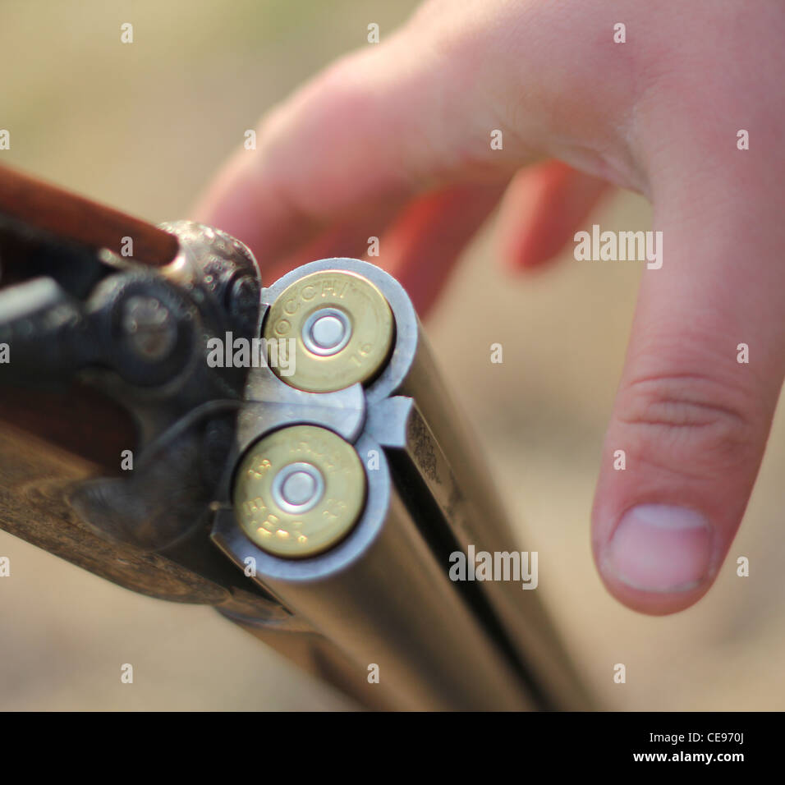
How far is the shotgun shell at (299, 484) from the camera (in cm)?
27.4
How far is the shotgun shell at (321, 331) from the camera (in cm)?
28.2
